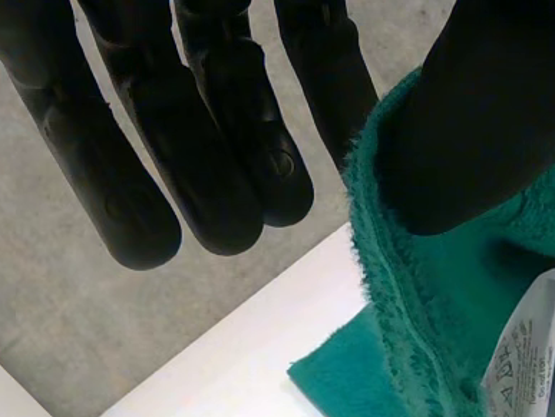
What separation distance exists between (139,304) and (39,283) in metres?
0.118

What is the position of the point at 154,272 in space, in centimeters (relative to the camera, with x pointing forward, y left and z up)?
(68.7, 15.0, -7.9)

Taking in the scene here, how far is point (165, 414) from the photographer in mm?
550

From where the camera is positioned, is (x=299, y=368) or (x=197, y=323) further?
(x=197, y=323)

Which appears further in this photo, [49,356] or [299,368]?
[49,356]

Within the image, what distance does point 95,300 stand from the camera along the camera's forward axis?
678mm

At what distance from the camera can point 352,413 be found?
344 millimetres

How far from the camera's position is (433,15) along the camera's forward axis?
28.30 inches

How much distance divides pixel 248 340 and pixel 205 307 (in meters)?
0.137

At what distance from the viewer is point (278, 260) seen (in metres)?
0.712

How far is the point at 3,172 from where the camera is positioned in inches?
25.48

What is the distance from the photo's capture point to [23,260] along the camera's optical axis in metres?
0.660

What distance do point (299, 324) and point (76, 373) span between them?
1.054 ft

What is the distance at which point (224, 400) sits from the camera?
48.7cm

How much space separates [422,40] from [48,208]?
497 mm

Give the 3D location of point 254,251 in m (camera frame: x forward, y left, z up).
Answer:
(0.708, 0.029, -0.055)

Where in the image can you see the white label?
(525, 363)

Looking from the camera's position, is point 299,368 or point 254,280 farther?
point 254,280
